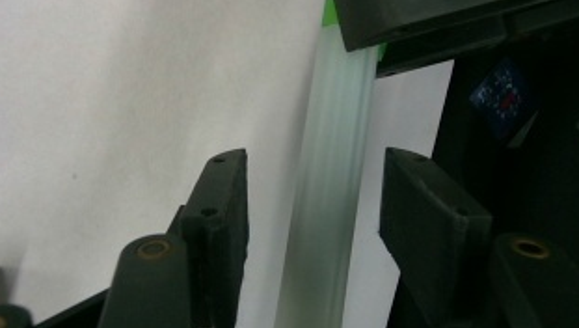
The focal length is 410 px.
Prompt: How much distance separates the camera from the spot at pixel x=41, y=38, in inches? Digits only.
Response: 5.5

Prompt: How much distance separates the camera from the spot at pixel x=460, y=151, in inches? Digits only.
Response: 7.9

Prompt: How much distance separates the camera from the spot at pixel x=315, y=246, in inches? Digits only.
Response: 3.3

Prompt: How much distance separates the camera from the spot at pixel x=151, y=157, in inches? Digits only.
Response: 6.0

